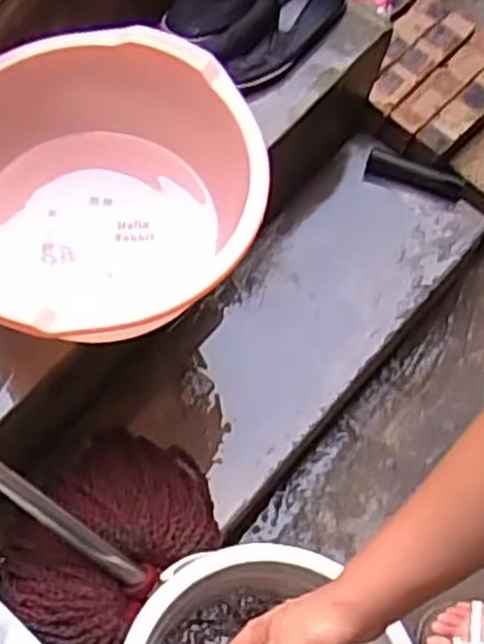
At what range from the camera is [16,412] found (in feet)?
2.739

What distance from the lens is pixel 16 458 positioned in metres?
0.907

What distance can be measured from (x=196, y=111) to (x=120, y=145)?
0.110 meters

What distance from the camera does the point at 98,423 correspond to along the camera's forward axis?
103.2 centimetres

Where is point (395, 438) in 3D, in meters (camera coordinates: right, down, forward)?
(0.235, 0.188, 1.235)

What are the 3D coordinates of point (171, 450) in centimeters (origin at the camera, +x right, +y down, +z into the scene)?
(-9.7, 17.5, 103.1)

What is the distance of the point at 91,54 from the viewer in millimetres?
860

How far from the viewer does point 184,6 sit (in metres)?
1.022

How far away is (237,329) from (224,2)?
0.425 metres

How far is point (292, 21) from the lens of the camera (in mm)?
1078

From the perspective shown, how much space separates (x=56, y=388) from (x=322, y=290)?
44.1 centimetres

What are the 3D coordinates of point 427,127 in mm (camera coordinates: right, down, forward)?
(274, -287, 1248)

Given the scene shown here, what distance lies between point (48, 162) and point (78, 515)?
42.4cm

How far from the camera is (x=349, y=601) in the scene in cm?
49.3

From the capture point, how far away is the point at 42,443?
945 millimetres

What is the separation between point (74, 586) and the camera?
85.5 cm
